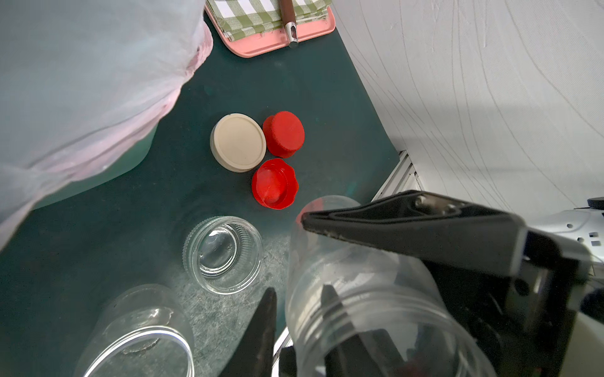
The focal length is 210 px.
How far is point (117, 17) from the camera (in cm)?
5.0
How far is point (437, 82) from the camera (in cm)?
49.1
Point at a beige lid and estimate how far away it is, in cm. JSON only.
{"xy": [238, 142], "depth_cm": 30.3}
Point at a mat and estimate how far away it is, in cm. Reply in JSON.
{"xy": [114, 229], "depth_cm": 22.6}
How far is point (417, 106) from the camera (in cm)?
54.3
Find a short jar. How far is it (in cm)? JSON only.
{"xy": [224, 254], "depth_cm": 28.5}
